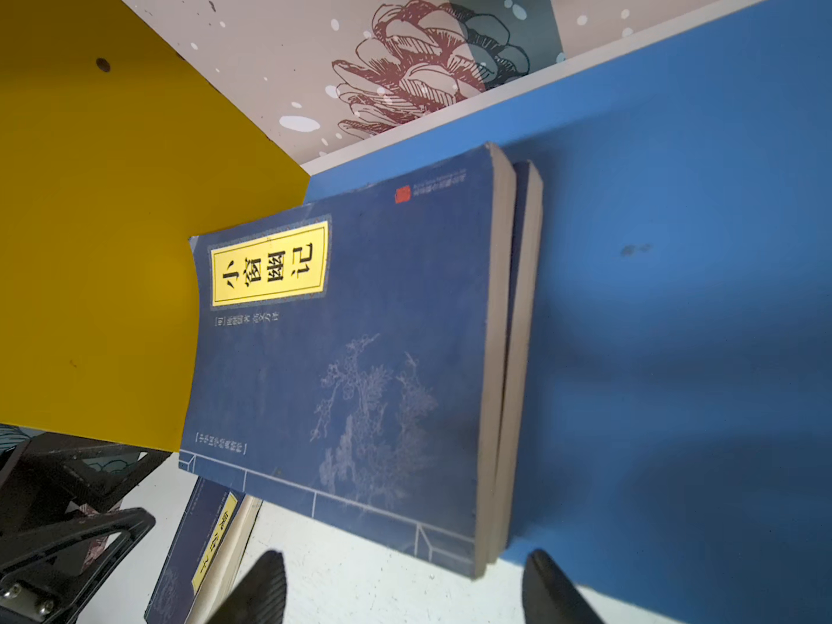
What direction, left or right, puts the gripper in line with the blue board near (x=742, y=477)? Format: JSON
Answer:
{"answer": "right"}
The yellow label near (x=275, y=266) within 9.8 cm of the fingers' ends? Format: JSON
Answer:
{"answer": false}
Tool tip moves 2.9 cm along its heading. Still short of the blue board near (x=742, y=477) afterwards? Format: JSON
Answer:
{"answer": false}
